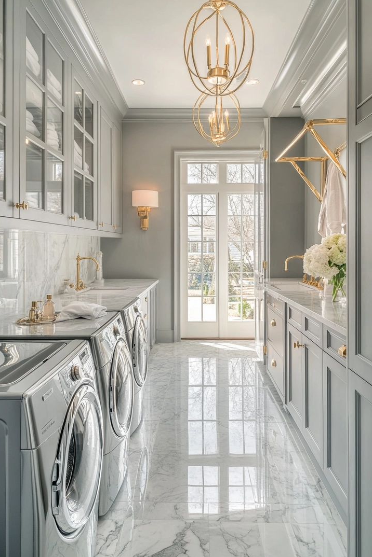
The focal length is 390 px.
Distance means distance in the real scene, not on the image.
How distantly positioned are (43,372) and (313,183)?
11.1ft

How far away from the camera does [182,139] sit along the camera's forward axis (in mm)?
4883

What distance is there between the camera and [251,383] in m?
3.52

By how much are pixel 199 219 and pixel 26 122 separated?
355 centimetres

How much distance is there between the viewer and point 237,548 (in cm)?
153

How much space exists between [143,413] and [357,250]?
2148mm

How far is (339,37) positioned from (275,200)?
1.67m

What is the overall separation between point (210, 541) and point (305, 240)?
10.3 feet

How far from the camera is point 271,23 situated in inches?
111

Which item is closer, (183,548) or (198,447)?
(183,548)

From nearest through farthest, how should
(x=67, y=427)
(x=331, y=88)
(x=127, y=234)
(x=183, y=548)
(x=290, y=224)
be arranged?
(x=67, y=427)
(x=183, y=548)
(x=331, y=88)
(x=290, y=224)
(x=127, y=234)

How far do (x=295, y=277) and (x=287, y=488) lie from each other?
99.9 inches

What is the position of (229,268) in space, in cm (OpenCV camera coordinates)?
(59, -13, 530)

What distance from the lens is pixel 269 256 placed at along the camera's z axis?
4.11 m

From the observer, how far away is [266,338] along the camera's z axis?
3.79 metres

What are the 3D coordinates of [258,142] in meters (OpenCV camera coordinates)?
(0.90, -1.69, 4.84)

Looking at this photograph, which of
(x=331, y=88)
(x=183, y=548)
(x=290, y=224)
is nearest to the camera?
(x=183, y=548)

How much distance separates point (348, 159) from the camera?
126 cm

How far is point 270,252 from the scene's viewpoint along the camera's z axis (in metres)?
4.10

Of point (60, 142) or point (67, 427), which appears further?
point (60, 142)

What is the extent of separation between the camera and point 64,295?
10.2 ft

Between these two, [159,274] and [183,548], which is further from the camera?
[159,274]

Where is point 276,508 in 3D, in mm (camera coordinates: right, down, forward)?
(411, 1045, 1773)
